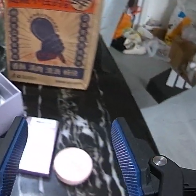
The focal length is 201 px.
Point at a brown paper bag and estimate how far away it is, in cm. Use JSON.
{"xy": [53, 21], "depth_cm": 31.2}
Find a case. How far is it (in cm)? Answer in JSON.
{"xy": [38, 147], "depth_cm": 26.6}
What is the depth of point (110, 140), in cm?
30.0
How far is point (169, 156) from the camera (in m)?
0.546
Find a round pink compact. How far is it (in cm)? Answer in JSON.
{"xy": [73, 166], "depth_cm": 24.2}
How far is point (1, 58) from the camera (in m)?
0.454
